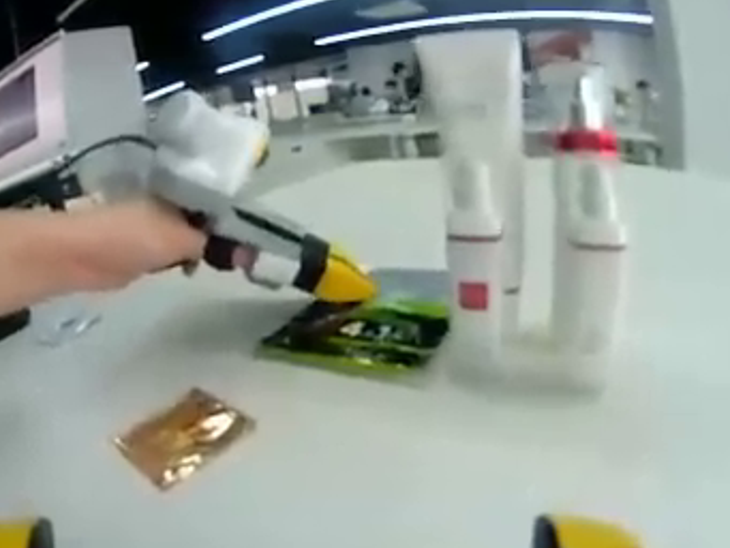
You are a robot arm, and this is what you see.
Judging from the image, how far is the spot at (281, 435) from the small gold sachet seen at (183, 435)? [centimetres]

The distance separating the spot at (281, 435) and the small gold sachet seen at (183, 435) is roughly 5 cm.

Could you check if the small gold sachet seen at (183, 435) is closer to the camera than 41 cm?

yep

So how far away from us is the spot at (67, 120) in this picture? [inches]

The spot at (67, 120) appears at a camera distance of 24 in.

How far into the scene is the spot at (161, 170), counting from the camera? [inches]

The camera is separated from the spot at (161, 170) by 11 in.

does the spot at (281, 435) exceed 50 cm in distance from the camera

nope

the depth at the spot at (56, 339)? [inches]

Relative to the camera, the spot at (56, 339) sits at a depth of 14 in.

